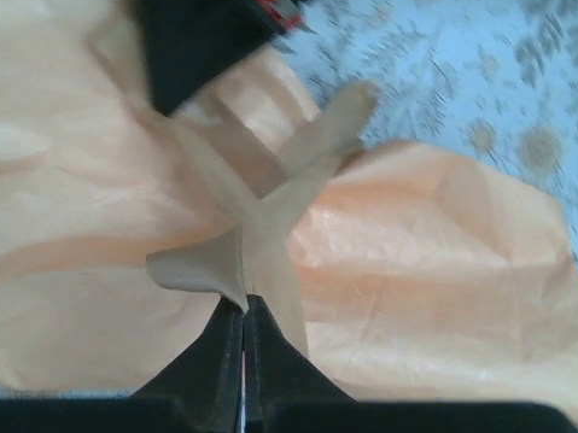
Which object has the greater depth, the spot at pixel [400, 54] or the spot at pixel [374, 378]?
The spot at pixel [400, 54]
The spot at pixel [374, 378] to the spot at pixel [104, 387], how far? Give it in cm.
Approximately 14 cm
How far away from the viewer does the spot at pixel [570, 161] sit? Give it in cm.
Approximately 34 cm
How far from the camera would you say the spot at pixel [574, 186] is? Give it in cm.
Approximately 34 cm
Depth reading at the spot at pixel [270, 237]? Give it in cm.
Approximately 25 cm
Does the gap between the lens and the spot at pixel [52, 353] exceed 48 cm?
No
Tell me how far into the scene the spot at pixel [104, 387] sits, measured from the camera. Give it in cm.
Approximately 26 cm
